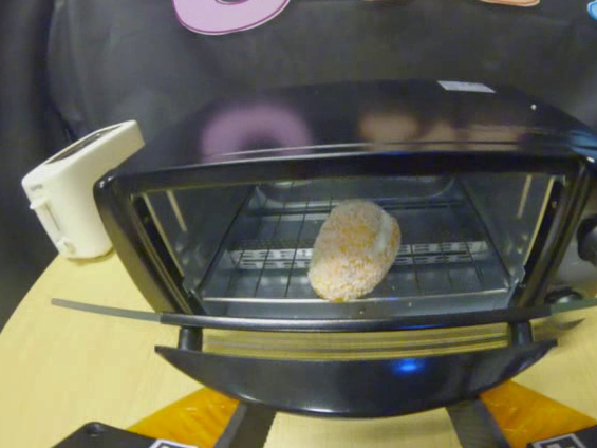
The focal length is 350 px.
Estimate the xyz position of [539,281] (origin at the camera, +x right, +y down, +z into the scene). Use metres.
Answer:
(0.159, 0.044, 0.187)

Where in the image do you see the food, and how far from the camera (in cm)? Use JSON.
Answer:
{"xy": [354, 249], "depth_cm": 21.6}

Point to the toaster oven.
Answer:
(368,201)

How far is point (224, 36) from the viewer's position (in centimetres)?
57.5

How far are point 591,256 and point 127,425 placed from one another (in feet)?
1.233

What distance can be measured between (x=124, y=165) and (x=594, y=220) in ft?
0.944

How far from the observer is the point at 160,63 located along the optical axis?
626 mm

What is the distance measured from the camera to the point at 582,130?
16.8cm

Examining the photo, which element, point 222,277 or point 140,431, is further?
point 222,277

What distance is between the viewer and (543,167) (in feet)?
0.464

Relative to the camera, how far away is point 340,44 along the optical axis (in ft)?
1.816

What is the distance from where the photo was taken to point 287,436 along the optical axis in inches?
8.07

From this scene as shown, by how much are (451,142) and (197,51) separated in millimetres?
637

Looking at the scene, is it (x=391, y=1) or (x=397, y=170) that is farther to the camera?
(x=391, y=1)

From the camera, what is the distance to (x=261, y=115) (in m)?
0.252

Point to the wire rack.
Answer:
(442, 256)

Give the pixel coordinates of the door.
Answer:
(358, 359)

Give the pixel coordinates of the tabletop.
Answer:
(30,370)

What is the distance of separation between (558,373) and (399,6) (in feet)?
2.158

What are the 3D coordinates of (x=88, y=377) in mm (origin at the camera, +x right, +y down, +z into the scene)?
(-218, 166, 263)

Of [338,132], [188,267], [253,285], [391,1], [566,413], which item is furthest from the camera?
[391,1]

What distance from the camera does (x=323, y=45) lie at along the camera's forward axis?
0.560 metres
